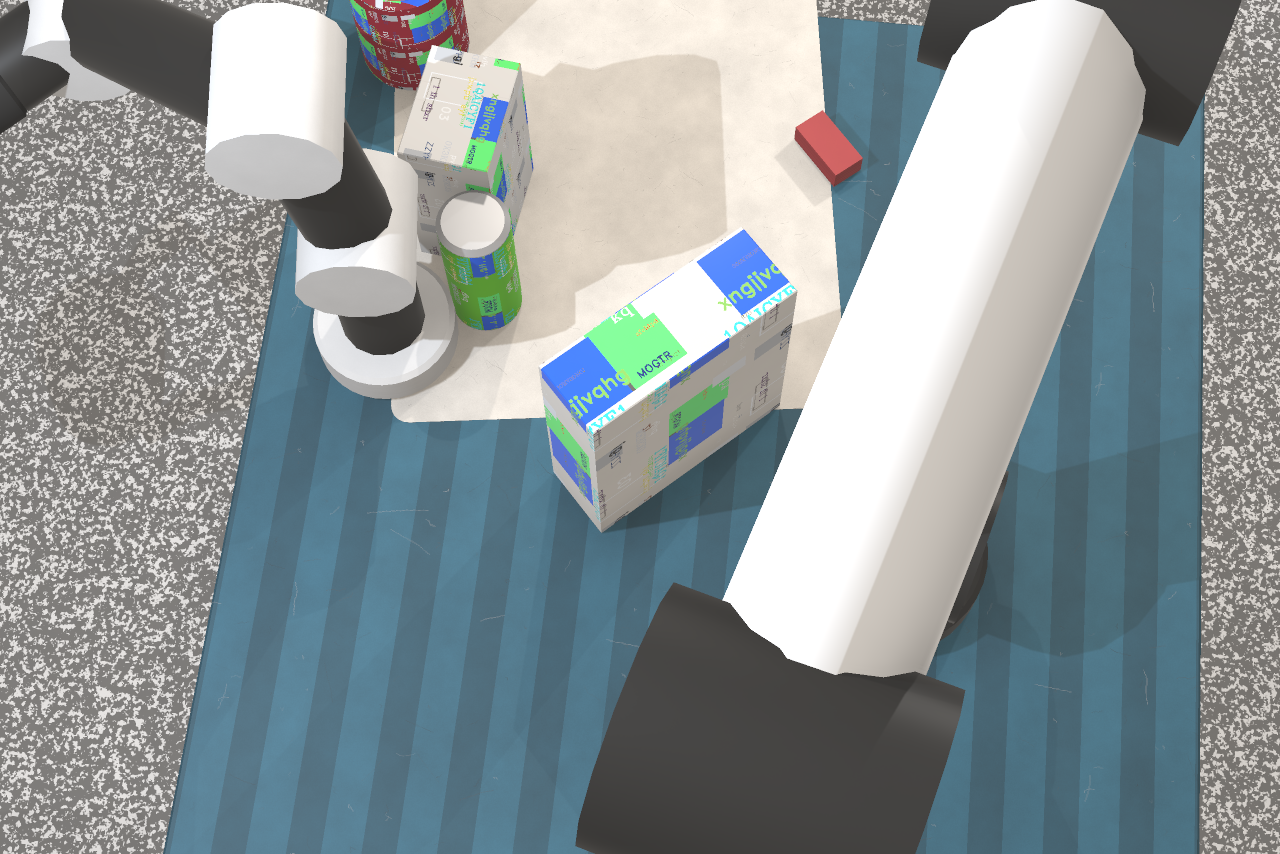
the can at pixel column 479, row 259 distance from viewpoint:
1.38 m
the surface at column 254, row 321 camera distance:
2.43 m
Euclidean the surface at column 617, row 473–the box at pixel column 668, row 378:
0.11 m
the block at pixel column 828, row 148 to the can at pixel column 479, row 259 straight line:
0.32 m
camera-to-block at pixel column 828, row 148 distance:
1.53 m
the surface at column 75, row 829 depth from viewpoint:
2.21 m
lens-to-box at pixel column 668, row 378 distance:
1.27 m
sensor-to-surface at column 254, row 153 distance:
1.14 m
